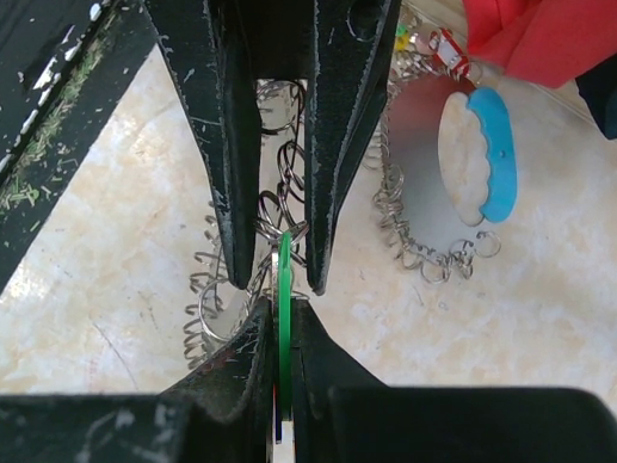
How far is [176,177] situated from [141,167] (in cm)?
2.6

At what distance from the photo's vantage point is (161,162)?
35.0cm

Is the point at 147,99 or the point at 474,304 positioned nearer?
the point at 147,99

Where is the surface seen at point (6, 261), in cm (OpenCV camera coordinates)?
(-22.5, 2.3, 34.1)

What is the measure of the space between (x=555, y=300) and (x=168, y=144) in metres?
0.37

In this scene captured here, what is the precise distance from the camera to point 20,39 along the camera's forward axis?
322mm

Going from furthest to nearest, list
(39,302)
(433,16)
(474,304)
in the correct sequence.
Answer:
(474,304), (433,16), (39,302)

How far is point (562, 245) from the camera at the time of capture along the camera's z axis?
17.10 inches

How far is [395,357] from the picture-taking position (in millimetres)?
401

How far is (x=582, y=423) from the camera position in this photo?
1.38 inches

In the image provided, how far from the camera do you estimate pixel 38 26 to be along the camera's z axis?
324 millimetres

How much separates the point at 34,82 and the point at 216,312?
210mm

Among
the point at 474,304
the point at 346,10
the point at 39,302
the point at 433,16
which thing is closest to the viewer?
the point at 346,10

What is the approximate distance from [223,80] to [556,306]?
1.374 feet

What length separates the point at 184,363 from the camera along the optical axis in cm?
36.0

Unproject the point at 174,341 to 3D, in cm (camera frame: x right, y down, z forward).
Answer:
(-10.4, 8.6, 35.8)

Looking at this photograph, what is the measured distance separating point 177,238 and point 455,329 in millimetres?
251

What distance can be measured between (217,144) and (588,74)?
0.31 metres

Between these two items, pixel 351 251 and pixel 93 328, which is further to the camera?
pixel 351 251

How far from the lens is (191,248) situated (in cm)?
35.7

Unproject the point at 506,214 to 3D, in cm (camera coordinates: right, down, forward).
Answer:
(17.5, -1.5, 41.6)

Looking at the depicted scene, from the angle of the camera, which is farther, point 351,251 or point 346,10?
point 351,251

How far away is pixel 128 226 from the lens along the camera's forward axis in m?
0.35
